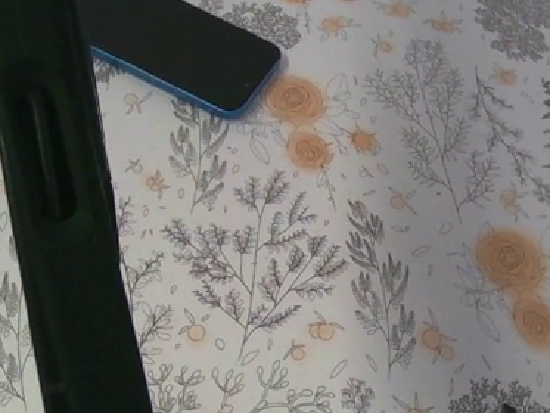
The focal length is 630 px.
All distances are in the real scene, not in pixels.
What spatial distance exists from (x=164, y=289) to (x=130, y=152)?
91mm

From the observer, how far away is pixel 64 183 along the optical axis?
99mm

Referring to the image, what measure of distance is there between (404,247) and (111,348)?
295 millimetres

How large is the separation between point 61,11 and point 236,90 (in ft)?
1.030

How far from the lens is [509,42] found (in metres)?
0.482

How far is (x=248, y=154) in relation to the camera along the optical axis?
0.397 metres

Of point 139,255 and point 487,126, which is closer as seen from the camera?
point 139,255

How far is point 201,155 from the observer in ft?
1.286

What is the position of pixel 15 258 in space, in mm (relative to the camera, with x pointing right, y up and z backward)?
(-138, -28, -343)

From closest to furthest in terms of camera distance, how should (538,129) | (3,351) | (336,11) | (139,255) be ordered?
(3,351) < (139,255) < (538,129) < (336,11)

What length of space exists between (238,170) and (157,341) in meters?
0.116

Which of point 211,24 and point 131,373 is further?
point 211,24

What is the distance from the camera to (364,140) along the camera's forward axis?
41.4cm

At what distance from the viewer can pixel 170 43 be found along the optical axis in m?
0.424

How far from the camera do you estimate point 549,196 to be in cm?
41.2

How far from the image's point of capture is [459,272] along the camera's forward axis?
37.4cm

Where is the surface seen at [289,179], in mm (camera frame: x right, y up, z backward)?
(10, 16, -391)

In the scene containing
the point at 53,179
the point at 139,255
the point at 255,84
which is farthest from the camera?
the point at 255,84

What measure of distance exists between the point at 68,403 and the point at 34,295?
0.018 metres

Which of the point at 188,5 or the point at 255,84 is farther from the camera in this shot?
the point at 188,5

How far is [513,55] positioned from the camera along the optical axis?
1.562 feet

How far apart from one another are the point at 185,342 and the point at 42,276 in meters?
0.240

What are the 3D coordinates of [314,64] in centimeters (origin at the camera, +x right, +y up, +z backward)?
(2.8, 9.8, -44.2)
